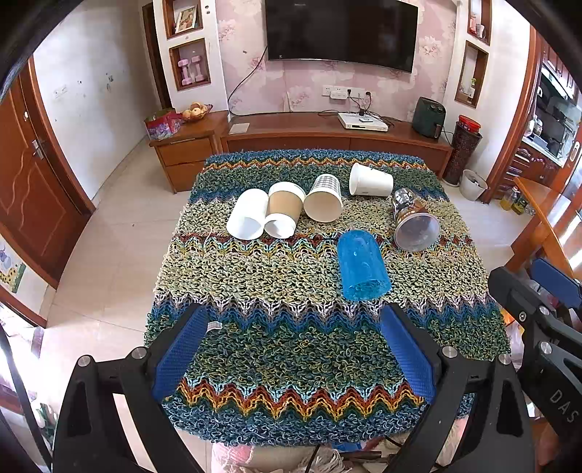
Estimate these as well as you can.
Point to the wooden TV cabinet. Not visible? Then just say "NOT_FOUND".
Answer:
(327, 138)
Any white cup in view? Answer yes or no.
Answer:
yes
